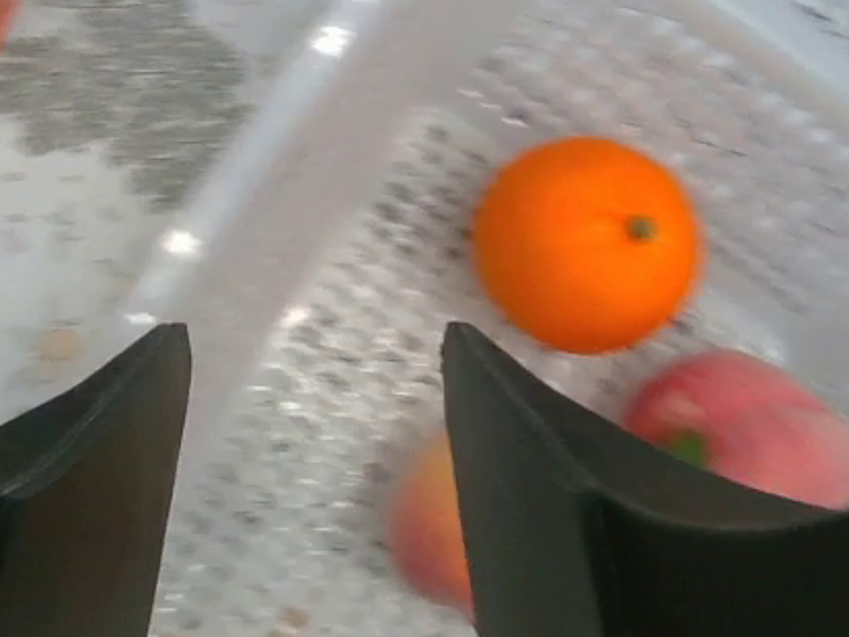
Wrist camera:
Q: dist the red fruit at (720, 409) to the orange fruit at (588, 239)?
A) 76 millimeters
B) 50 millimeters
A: A) 76 millimeters
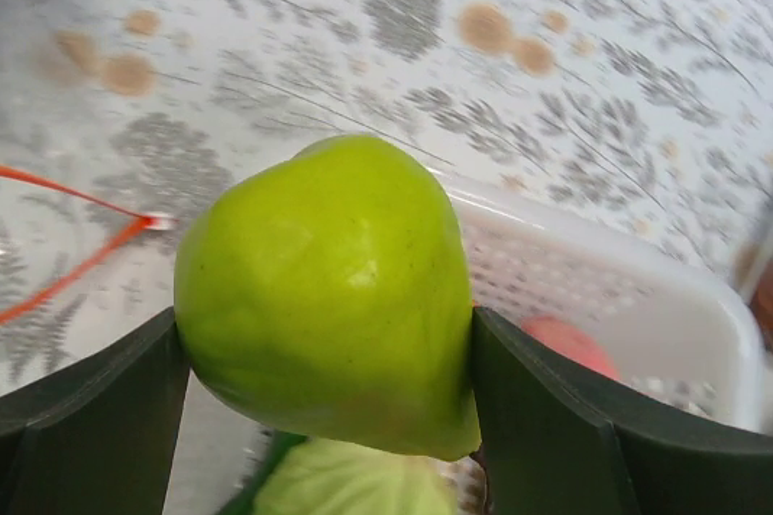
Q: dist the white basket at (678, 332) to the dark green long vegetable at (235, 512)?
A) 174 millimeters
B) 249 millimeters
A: B) 249 millimeters
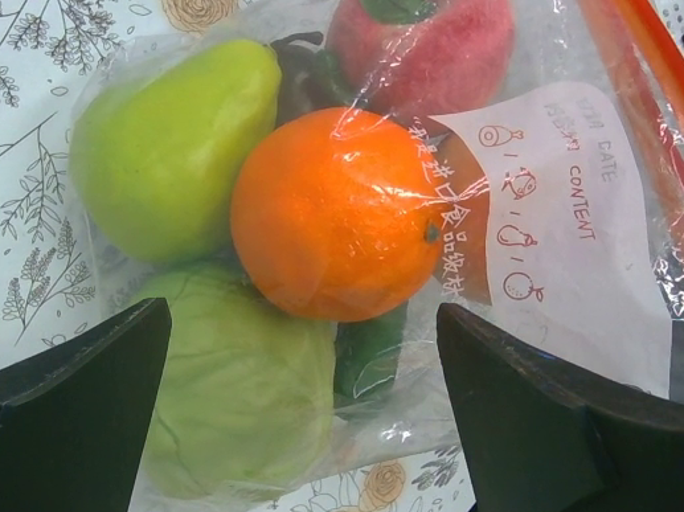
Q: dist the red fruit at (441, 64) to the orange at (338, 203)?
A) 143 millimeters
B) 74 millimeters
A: B) 74 millimeters
